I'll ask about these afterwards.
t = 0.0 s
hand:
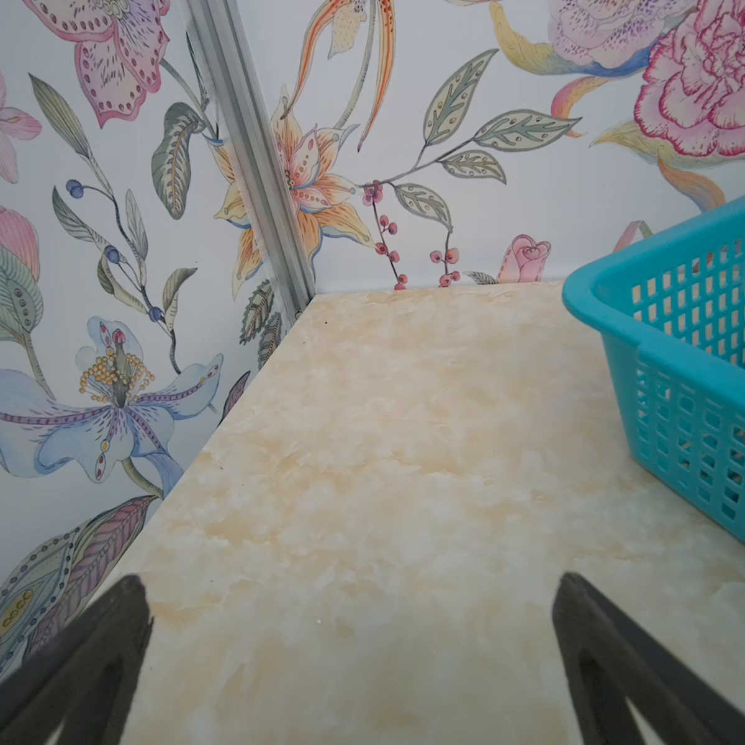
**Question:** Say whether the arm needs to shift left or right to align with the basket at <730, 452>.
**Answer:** Right.

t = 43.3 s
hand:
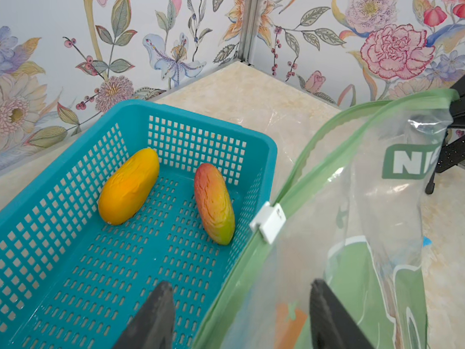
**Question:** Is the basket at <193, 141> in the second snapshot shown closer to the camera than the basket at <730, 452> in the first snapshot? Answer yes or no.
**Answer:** No.

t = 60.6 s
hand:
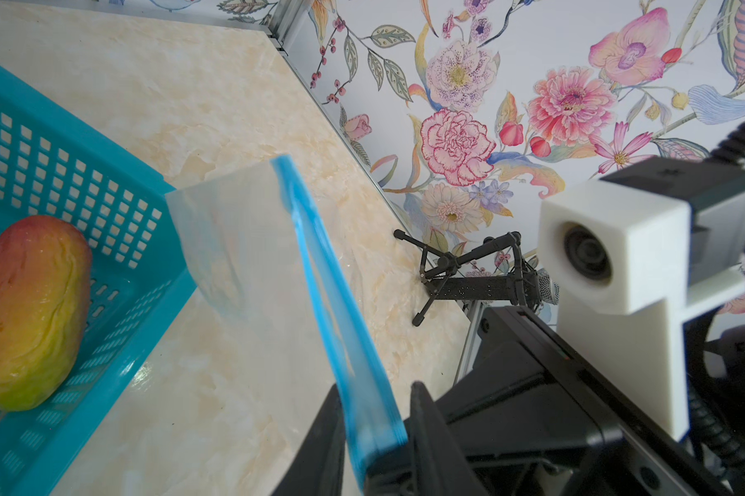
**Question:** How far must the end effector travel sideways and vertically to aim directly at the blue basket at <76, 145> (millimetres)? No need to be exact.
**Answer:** Left 202 millimeters / up 58 millimeters.

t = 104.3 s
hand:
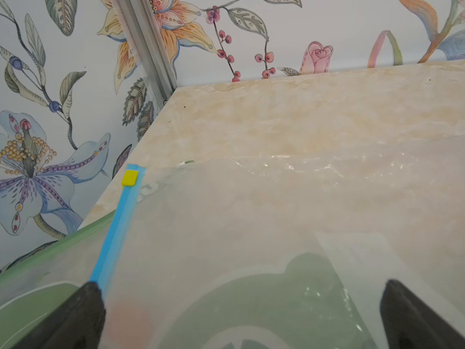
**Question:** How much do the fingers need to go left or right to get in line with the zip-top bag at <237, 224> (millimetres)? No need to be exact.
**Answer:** Left 5 millimeters.

